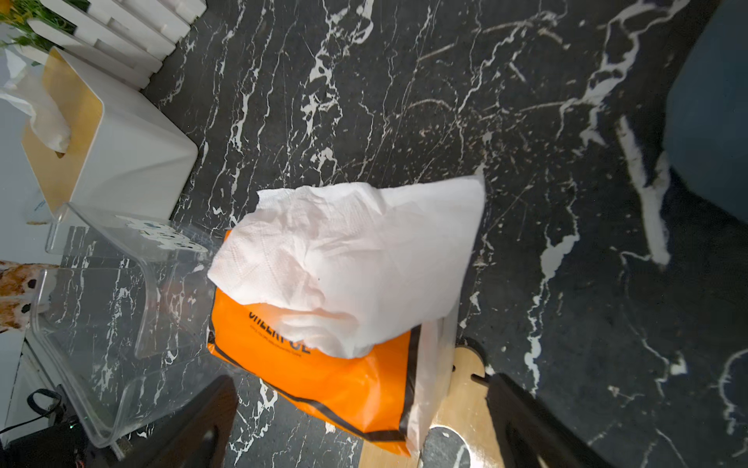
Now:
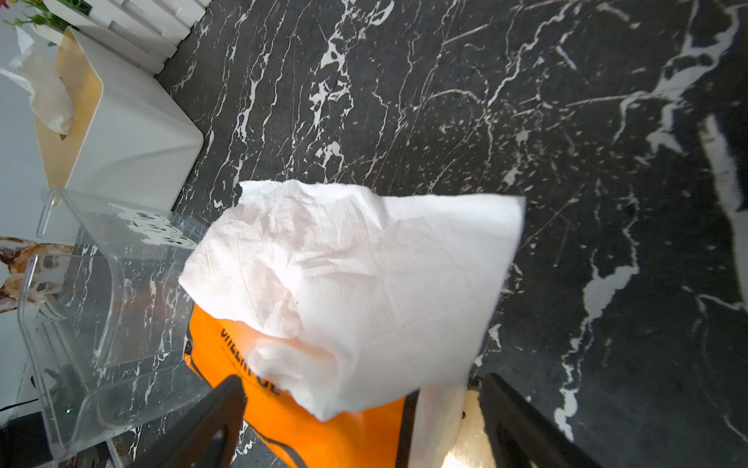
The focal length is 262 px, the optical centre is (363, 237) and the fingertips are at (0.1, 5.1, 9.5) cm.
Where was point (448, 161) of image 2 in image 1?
[429, 160]
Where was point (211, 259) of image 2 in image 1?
[237, 254]
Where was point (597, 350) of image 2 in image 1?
[553, 303]
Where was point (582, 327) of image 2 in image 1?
[541, 286]
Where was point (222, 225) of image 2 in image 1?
[244, 226]
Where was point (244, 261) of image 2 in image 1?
[268, 251]
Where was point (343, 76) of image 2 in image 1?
[331, 89]
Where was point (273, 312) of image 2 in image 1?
[296, 291]
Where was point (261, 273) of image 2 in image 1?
[284, 260]
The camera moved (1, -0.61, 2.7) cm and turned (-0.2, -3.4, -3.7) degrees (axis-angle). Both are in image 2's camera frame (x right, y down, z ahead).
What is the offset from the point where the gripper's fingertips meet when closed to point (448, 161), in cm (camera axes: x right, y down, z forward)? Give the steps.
Same point in image 1: (429, 160)
Lens distortion: small
Corrected for the turn = (429, 160) rotated by (0.2, 3.4, 3.7) degrees = (451, 163)
Parallax in x = 451 - 448 = 3 px, too small to triangulate
Estimated depth ≈ 17.1 cm
Right of the camera ≈ 5.6 cm
Down from the camera ≈ -4.6 cm
From the fingertips = (right, down, depth) - fingertips = (5.6, -4.6, 17.1) - (0.1, 5.1, 9.5) = (5.5, -9.7, 7.6) cm
If I closed now, would that point be between the fingertips? no
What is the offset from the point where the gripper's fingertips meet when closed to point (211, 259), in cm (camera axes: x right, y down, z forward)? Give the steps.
Same point in image 1: (237, 254)
Lens distortion: small
Corrected for the turn = (237, 254) rotated by (0.2, 3.4, 3.7) degrees = (255, 245)
Parallax in x = 255 - 211 = 44 px
Pixels from centre = 255 - 363 = -108 px
Depth = (focal length × move right - pixels from centre × move ahead) / parallax = (262 × 1 - (-108) × 2.7) / 44 = (262 - (-291.6)) / 44 = 553.6 / 44 = 12.6 cm
Right of the camera = (x - centre x) × depth / focal length = (211 - 363) × 12.6 / 262 = -7.3 cm
Down from the camera = (y - centre y) × depth / focal length = (259 - 237) × 12.6 / 262 = 1.1 cm
From the fingertips = (right, down, depth) - fingertips = (-7.3, 1.1, 12.6) - (0.1, 5.1, 9.5) = (-7.4, -4.0, 3.1) cm
If I closed now, would that point be between the fingertips? no
